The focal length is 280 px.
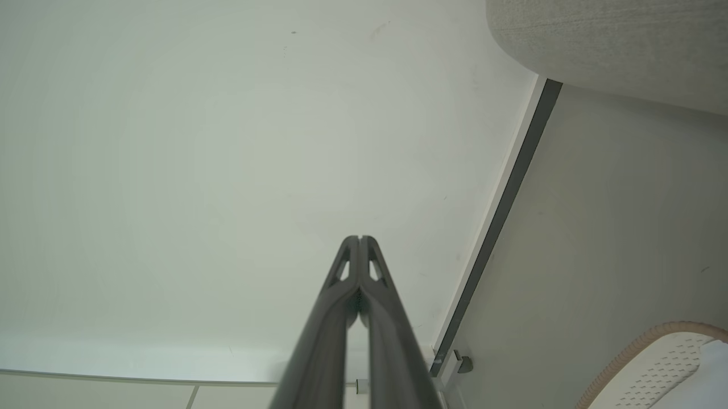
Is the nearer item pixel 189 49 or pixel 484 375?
pixel 189 49

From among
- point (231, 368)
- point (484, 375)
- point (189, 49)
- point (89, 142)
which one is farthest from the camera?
point (231, 368)

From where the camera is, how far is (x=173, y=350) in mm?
1015

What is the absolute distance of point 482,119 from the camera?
25.67 inches

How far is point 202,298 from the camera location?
885mm

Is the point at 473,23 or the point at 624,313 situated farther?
the point at 473,23

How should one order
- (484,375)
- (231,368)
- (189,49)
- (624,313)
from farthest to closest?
(231,368) > (484,375) > (189,49) > (624,313)

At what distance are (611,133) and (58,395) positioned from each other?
1691mm

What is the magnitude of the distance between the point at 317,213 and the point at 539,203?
565mm

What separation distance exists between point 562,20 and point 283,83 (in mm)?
506

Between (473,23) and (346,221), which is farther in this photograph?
(346,221)

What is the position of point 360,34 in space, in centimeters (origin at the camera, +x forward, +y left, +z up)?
(54.4, 0.6, 38.2)

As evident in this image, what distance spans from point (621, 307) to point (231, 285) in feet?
3.119

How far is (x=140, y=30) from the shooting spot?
1.666 ft

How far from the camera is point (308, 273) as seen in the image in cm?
86.6

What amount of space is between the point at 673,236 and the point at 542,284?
29.0 cm

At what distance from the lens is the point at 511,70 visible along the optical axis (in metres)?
0.599

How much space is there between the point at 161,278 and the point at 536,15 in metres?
1.024

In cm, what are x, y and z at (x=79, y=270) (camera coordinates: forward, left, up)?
(78.9, 83.7, -12.7)

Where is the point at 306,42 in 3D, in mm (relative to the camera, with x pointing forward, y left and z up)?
(545, 112, 366)

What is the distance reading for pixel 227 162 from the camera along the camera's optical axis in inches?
26.10

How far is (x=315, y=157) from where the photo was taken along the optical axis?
0.673 metres

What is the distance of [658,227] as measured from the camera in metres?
0.415
